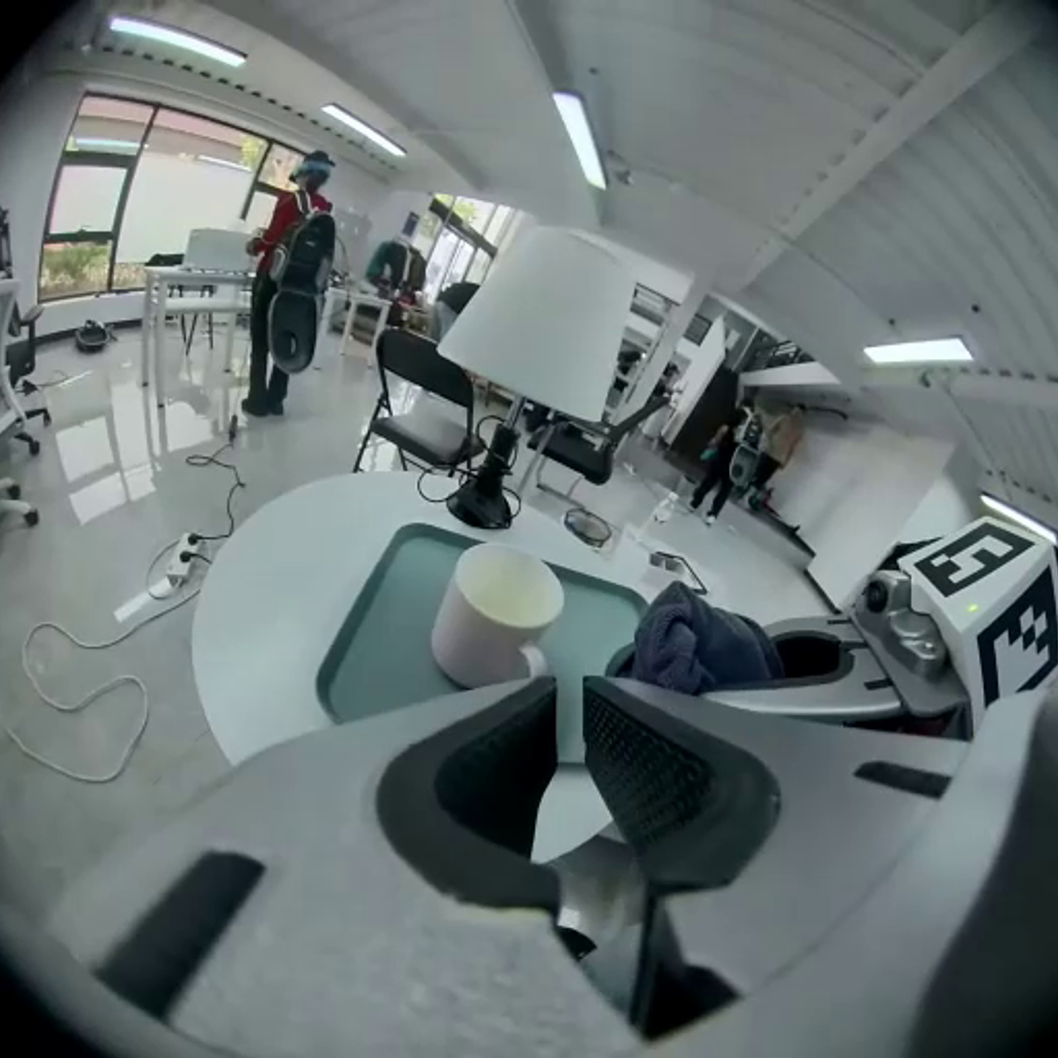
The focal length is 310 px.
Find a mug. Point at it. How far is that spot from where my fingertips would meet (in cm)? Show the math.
Where the fingertips would meet: at (587, 670), depth ~ 11.0 cm
Mug: at (505, 596), depth ~ 20.6 cm
Forward = object depth - fingertip depth = 20.6 - 11.0 = 9.6 cm
Right of the fingertips ~ -4.9 cm
Down from the fingertips ~ -0.6 cm
Distance = sqrt(forward**2 + right**2 + down**2) = sqrt(9.6**2 + (-4.9)**2 + (-0.6)**2) = 10.8 cm
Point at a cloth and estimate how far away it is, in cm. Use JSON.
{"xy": [693, 647], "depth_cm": 14.0}
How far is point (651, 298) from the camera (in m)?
3.576
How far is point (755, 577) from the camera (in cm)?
293.3
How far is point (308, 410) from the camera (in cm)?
169.8
